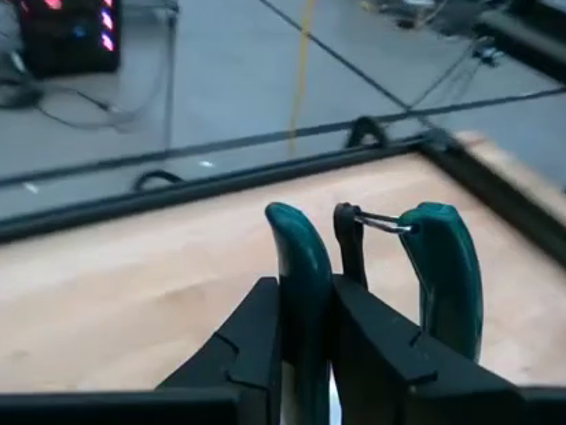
How far apart, point to point, are pixel 331,4 and pixel 510,259 in inches? No need to be exact. Leave out the unit. Answer: 165
Say how far pixel 563,372 is from pixel 361,363. Report lengths in inches. No need to be exact. Leave out the unit. Answer: 20
Which of these is closer to the viewer: pixel 510,259 or pixel 414,96? Answer: pixel 510,259
Depth of pixel 532,202 from the viewer in inches? No need to be exact. Leave out the unit. Answer: 27
Which of pixel 528,218 and pixel 361,363 is at the front, depth-wise? Answer: pixel 361,363
What's the depth to pixel 331,4 in inches? No need to be exact. Leave out the unit. Answer: 168
